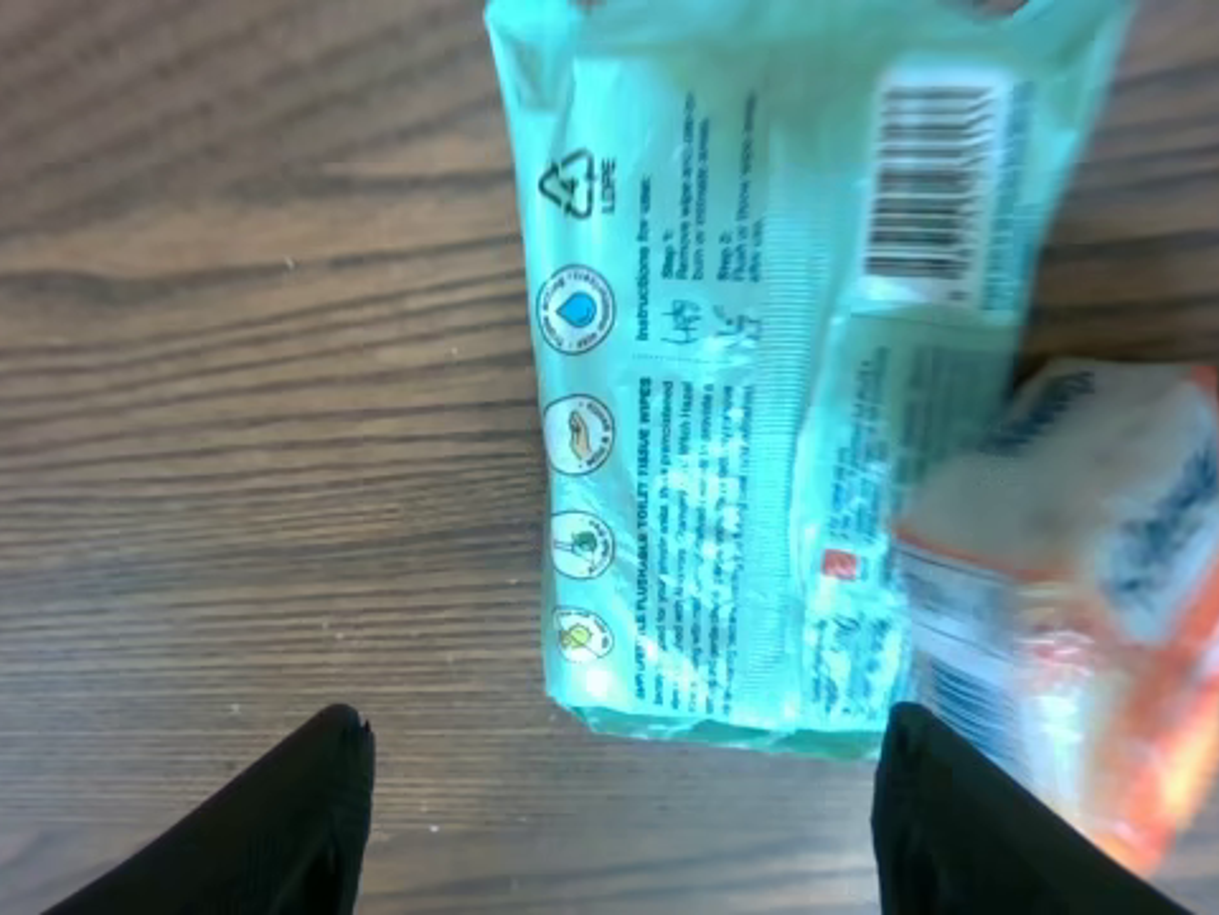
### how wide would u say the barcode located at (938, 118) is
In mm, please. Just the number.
14

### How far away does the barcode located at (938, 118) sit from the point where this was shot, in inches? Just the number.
4.1

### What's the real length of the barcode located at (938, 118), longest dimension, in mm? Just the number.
26

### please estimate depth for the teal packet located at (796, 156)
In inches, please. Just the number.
4.3

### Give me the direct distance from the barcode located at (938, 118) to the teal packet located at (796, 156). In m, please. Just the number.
0.018

